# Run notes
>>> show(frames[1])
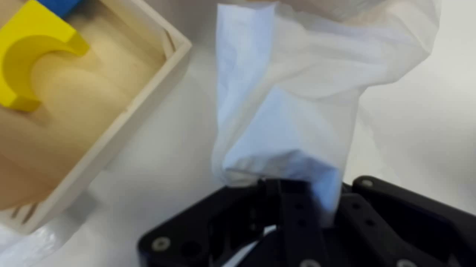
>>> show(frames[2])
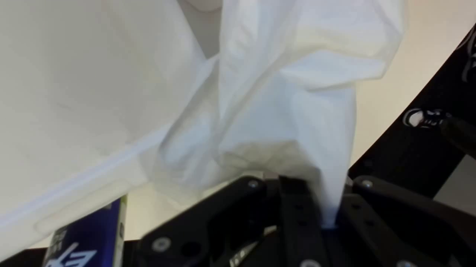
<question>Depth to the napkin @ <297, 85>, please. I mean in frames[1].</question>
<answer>About 120 mm.</answer>
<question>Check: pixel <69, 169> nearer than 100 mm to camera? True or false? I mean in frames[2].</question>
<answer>false</answer>
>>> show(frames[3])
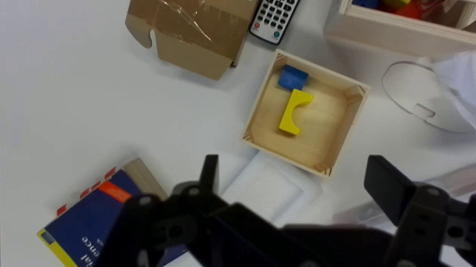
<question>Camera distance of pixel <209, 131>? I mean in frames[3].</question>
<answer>It's roughly 459 mm from the lens.</answer>
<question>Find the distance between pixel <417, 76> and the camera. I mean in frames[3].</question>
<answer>Looks like 387 mm.</answer>
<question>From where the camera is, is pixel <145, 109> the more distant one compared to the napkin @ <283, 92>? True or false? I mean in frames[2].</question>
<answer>true</answer>
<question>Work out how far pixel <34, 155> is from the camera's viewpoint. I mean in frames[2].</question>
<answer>It's about 253 mm away.</answer>
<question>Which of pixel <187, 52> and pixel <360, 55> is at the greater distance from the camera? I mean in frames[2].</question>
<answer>That's pixel <187, 52>.</answer>
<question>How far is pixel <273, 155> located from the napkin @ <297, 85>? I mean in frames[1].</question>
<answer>I get 33 mm.</answer>
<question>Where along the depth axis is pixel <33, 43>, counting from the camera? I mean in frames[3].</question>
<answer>Its depth is about 484 mm.</answer>
